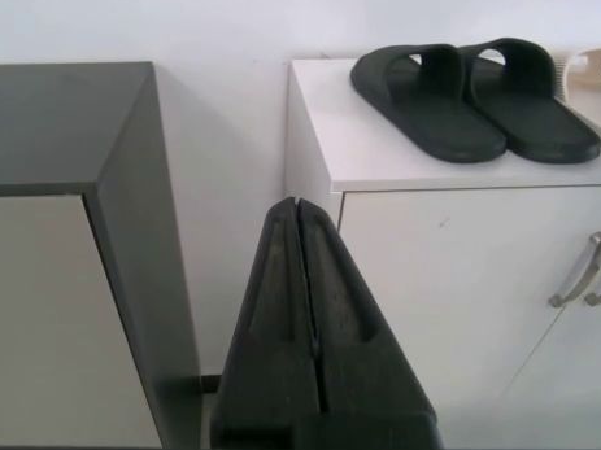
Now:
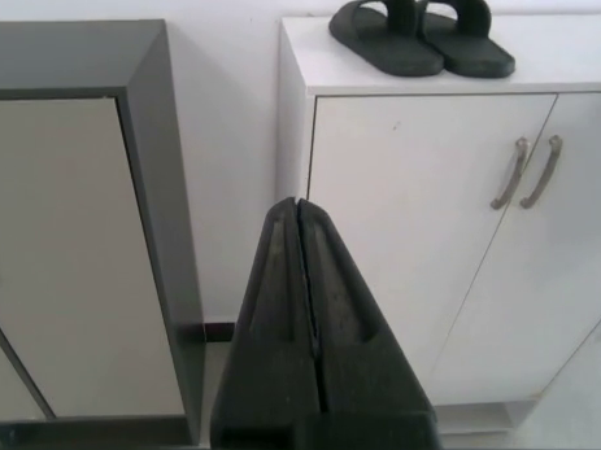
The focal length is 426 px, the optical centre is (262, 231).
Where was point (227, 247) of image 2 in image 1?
[228, 297]
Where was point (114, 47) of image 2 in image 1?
[89, 108]
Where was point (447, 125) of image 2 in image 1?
[506, 220]
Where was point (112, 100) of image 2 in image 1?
[78, 197]
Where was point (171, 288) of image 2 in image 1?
[162, 379]
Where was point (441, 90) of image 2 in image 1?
[502, 183]
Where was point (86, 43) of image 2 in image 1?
[55, 101]
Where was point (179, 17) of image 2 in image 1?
[169, 58]
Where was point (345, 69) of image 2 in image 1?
[377, 146]
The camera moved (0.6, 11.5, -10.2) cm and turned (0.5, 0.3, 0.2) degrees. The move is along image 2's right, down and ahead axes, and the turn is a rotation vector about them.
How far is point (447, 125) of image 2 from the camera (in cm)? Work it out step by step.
Same point in image 1: (506, 220)
Lens distortion: small
Corrected for the turn = (506, 220) rotated by (-0.5, -0.3, -0.2) degrees = (503, 223)
Parallax in y = 223 - 125 = 98 px
Pixels from centre = 223 - 231 = -8 px
Depth = (focal length · move down - pixels from centre · move ahead) / parallax = (426 · 11.5 - (-8) · (-10.2)) / 98 = (4899 - 81.6) / 98 = 4817.4 / 98 = 49.2 cm
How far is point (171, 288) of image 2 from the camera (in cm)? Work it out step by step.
Same point in image 1: (162, 379)
Lens distortion: small
Corrected for the turn = (162, 379) rotated by (-0.5, -0.3, -0.2) degrees = (160, 384)
Parallax in y = 384 - 288 = 96 px
Pixels from centre = 384 - 231 = 153 px
Depth = (focal length · move down - pixels from centre · move ahead) / parallax = (426 · 11.5 - 153 · (-10.2)) / 96 = (4899 - (-1560.6)) / 96 = 6459.6 / 96 = 67.3 cm
